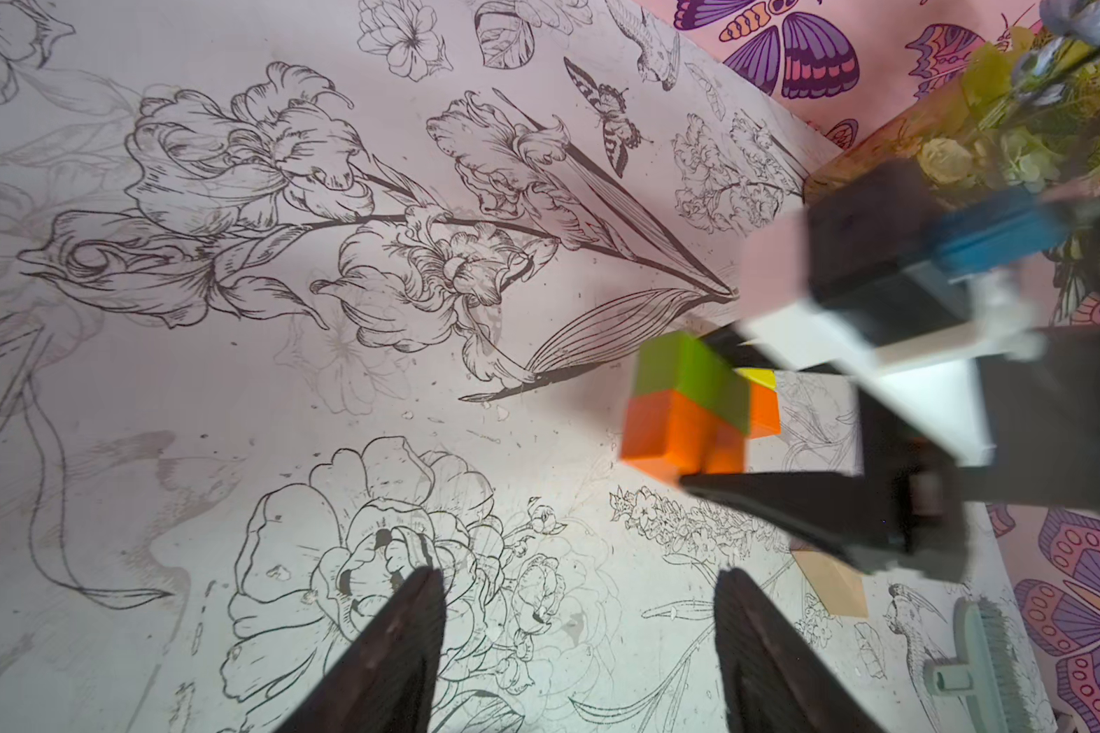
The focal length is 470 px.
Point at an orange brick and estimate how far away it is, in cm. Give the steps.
Pixel: (669, 425)
Edges: (626, 415), (706, 454)
Apparent size = sqrt((706 - 626)**2 + (454 - 415)**2) = 89 px
True size ~ 3.9 cm
Distance from the camera = focal length * true size / apparent size = 470 * 3.9 / 89 = 20.6 cm
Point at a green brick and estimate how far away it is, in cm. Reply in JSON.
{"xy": [678, 364], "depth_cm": 21.8}
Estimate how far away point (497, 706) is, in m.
0.202
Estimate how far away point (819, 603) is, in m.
0.353
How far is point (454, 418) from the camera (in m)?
0.229
